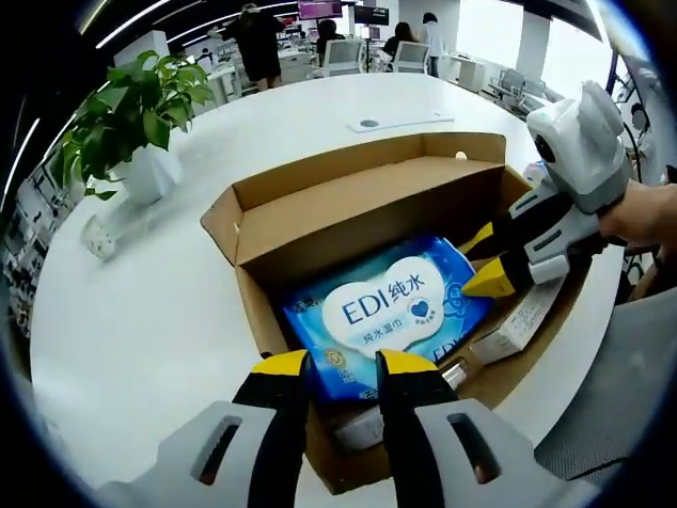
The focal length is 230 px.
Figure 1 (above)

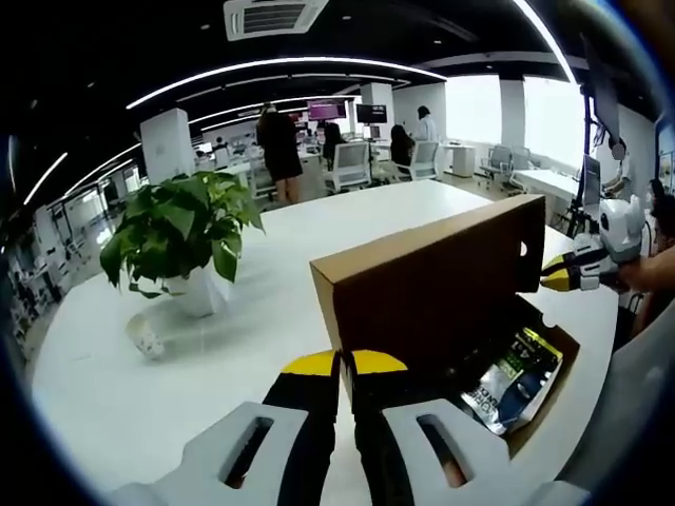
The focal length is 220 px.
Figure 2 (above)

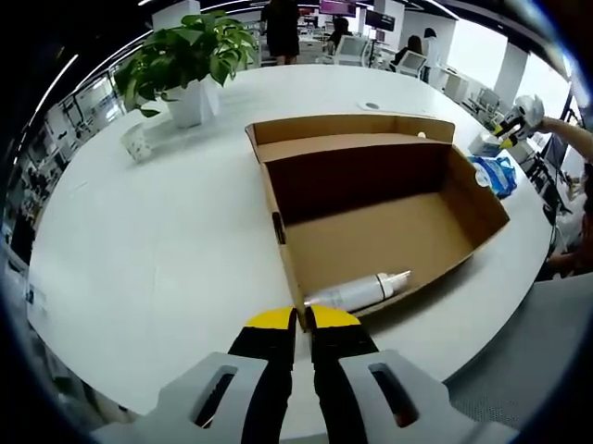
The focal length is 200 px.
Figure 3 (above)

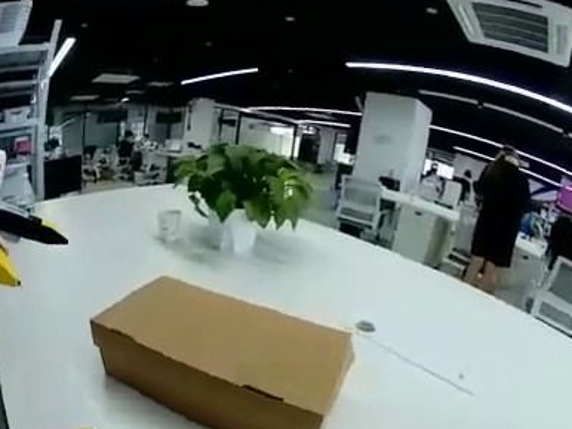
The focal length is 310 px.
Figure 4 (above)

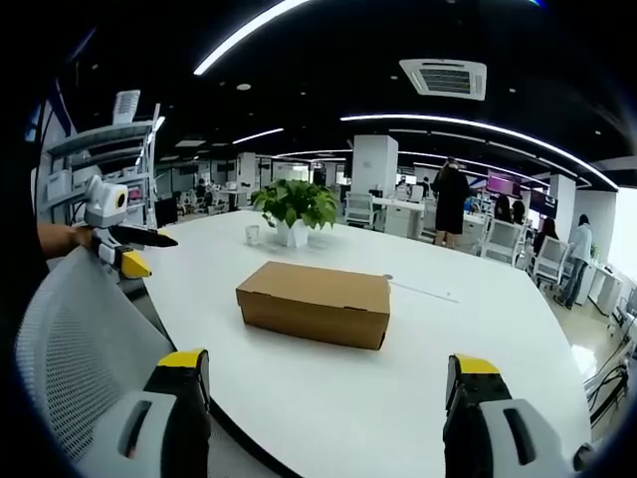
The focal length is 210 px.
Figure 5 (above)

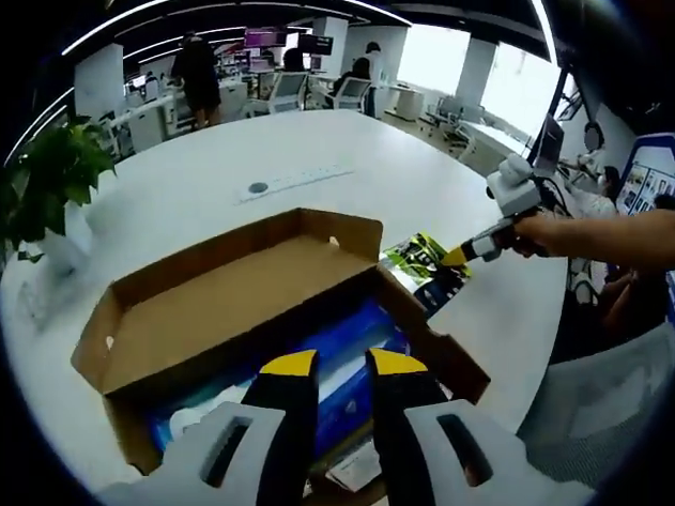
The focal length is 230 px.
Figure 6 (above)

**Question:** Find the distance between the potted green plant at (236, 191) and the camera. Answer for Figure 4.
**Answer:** About 78.3 cm.

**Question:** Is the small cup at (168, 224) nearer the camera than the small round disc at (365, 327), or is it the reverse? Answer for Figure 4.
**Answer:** The small round disc is closer.

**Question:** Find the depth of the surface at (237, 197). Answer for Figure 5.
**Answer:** That's 524.3 cm.

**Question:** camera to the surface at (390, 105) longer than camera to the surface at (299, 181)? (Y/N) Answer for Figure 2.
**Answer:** Y

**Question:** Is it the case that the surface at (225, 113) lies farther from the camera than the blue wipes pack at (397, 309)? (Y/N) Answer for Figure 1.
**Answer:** Y

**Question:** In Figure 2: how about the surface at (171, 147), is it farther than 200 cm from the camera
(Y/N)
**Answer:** Y

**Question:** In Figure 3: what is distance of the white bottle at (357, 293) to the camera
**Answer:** Depth: 17.6 cm.

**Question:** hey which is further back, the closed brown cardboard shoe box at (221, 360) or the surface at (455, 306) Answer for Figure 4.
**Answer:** It's the surface at (455, 306).

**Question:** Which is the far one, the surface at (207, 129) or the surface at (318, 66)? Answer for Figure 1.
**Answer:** The surface at (318, 66), by depth.

